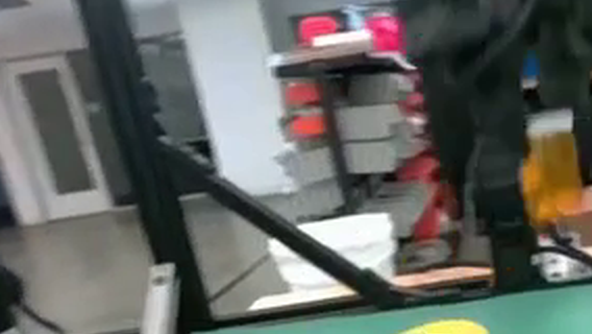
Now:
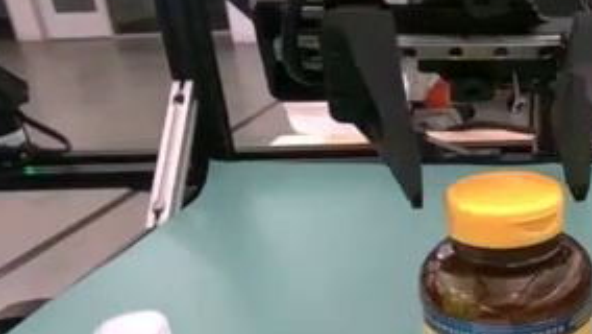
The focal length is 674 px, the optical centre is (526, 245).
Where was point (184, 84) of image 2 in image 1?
[163, 267]
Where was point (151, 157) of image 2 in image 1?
out of view
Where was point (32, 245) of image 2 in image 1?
out of view
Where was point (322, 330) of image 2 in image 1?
out of view
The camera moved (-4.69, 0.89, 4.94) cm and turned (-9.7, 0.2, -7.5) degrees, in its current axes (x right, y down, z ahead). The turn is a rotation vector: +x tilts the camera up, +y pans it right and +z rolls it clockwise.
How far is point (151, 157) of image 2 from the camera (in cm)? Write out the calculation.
In image 1: out of view, so can't triangulate
Estimated depth ≈ 70.9 cm
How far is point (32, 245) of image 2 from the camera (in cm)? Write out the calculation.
In image 1: out of view, so can't triangulate
Estimated depth ≈ 254.4 cm
